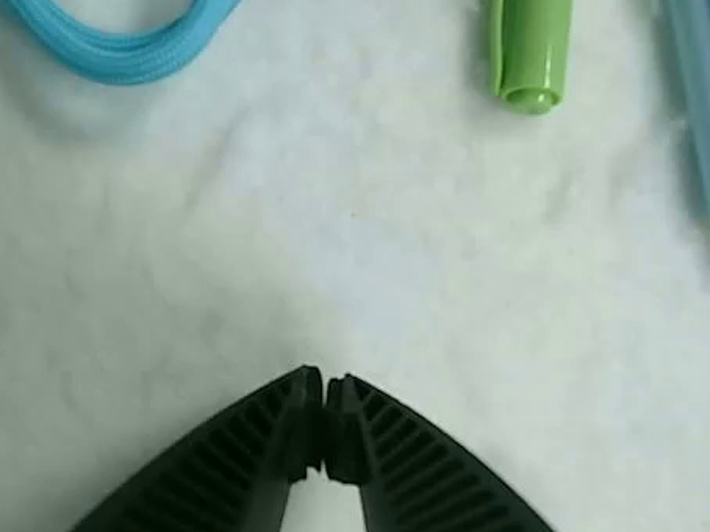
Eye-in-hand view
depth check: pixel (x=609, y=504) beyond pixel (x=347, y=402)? Yes
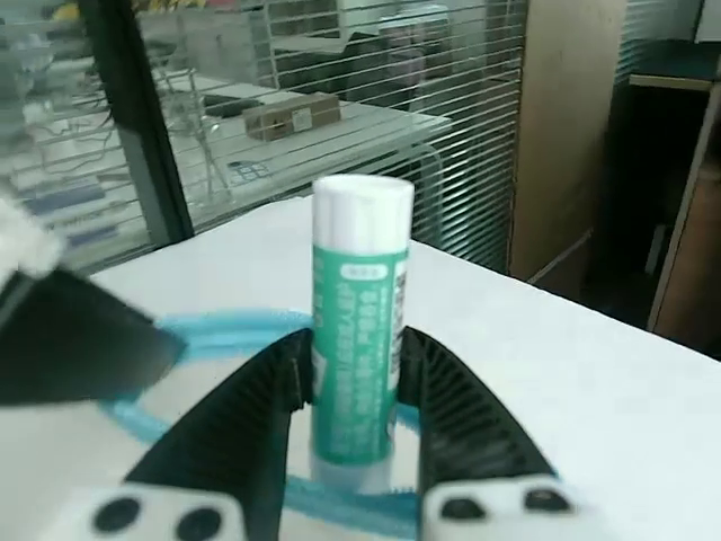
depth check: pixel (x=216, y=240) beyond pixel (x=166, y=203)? No
